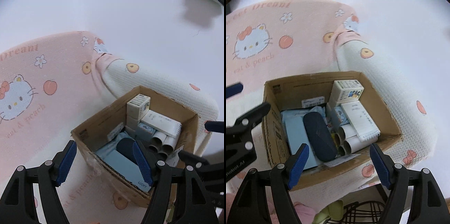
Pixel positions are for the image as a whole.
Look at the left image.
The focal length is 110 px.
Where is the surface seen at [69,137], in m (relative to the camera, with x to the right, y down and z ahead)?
(-0.180, 0.108, 0.418)

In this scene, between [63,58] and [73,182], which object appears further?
[63,58]

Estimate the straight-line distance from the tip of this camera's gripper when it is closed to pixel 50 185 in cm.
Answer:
9.0

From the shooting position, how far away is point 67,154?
0.269 ft

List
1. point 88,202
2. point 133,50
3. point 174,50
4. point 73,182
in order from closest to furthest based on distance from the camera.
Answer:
point 88,202 → point 73,182 → point 174,50 → point 133,50

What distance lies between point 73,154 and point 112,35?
58.8cm

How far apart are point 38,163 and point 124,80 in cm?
50.4

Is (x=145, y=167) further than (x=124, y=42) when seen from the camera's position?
No

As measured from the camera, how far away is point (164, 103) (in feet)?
1.08

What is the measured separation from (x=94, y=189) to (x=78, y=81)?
466mm

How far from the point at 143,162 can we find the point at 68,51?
51.7cm

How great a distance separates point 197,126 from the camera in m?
0.23

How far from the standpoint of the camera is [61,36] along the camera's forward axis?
0.36m

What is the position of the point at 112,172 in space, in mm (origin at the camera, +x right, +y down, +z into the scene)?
(3, 105, 162)

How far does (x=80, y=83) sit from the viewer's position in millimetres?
486

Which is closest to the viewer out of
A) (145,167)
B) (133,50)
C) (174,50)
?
(145,167)

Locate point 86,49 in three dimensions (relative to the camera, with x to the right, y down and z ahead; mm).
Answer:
(-130, -324, 464)

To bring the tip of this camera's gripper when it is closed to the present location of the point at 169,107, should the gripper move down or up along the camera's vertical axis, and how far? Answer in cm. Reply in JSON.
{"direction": "up", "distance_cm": 5.5}

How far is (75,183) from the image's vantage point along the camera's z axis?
28.4cm

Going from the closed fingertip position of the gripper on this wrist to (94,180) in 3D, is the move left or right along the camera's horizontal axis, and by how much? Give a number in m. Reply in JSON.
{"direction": "left", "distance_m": 0.050}

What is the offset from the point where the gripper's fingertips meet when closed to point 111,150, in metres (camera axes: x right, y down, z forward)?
(0.006, 0.093, 0.211)

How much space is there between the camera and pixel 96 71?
49.6cm

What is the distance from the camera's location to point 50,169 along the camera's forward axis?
6.0cm

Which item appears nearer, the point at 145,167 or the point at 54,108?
the point at 145,167

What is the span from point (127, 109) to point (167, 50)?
1.092ft

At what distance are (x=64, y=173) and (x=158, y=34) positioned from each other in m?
0.54

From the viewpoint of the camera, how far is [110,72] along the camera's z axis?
45.7 cm
